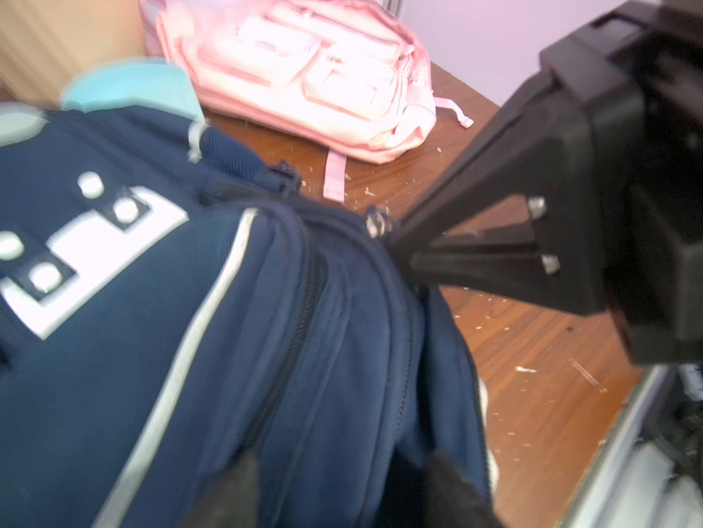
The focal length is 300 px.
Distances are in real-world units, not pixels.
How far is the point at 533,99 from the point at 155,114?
0.918 feet

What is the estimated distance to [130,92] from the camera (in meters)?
0.267

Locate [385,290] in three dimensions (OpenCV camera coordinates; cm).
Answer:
(1.2, 0.9, 10.8)

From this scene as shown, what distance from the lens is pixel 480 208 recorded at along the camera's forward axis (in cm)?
10.0

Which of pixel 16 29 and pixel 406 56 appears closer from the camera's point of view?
pixel 16 29

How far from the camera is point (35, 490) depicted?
10.5 cm

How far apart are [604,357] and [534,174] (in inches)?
12.41

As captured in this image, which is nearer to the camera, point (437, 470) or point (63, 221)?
point (437, 470)

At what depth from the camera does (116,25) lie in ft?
0.957

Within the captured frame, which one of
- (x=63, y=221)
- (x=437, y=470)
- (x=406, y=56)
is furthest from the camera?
(x=406, y=56)

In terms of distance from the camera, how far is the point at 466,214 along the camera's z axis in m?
0.103

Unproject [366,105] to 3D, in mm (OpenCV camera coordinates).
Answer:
(17, -171, 347)

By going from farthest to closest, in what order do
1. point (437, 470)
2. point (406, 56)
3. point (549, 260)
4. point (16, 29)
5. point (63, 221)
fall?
point (406, 56), point (16, 29), point (63, 221), point (549, 260), point (437, 470)

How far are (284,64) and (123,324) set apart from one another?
328 millimetres

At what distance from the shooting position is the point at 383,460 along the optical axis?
0.084 meters

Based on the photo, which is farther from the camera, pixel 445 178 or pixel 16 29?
pixel 16 29

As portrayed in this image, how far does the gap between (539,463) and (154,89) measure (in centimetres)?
45.7

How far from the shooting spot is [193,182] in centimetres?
22.5

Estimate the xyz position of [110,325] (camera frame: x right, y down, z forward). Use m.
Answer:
(-0.114, 0.027, 0.132)

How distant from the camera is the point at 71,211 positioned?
0.604ft

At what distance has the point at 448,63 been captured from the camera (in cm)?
60.5

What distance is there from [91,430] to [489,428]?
0.851ft

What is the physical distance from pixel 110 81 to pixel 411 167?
1.077ft
